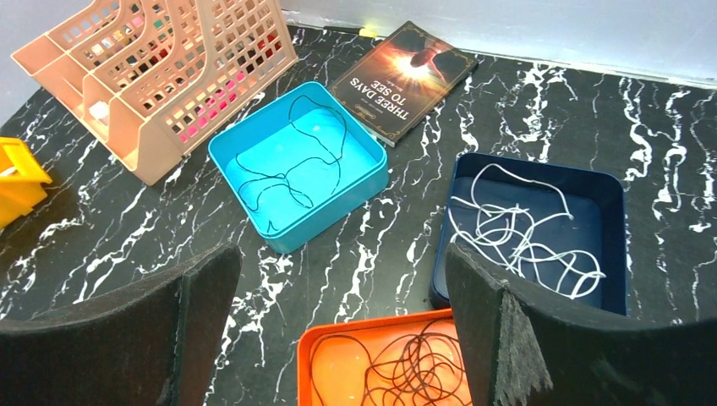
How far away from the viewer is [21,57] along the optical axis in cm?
58.9

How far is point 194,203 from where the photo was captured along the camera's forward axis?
0.521 metres

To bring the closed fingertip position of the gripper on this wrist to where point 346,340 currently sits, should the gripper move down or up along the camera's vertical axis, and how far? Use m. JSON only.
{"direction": "down", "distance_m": 0.132}

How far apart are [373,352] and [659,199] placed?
0.393 metres

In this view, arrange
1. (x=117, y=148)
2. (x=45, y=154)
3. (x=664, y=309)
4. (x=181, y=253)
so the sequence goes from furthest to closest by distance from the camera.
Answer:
(x=45, y=154) → (x=117, y=148) → (x=181, y=253) → (x=664, y=309)

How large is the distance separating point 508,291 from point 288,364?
14.63 inches

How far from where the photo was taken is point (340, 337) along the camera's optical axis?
0.411m

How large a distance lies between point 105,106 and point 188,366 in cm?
58.5

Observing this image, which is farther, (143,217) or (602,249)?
(143,217)

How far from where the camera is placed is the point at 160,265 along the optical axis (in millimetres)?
482

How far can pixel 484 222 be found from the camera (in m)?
0.453

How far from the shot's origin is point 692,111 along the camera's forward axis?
0.497 m

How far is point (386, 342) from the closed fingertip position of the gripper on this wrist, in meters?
0.288

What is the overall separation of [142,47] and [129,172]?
0.204 meters

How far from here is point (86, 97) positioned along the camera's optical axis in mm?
556

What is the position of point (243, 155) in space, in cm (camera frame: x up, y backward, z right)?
(7.7, -54.7, -17.2)

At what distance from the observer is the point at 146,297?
0.087 meters

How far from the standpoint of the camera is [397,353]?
39.6cm

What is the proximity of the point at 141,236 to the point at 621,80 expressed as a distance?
0.728m

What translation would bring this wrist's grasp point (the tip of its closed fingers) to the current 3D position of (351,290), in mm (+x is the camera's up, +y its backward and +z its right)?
(-82, -289, -2)

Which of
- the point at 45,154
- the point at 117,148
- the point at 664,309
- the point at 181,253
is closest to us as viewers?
the point at 664,309

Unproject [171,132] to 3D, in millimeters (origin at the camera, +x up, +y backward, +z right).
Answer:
(107, -522, -269)

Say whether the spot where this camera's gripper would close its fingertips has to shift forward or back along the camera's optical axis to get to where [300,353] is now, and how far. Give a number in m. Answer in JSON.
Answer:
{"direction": "forward", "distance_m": 0.213}

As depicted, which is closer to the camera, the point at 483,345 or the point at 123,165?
the point at 483,345

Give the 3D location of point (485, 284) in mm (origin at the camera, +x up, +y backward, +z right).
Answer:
(-22, -102, 35)

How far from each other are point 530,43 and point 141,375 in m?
0.656

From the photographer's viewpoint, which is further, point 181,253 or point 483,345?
point 181,253
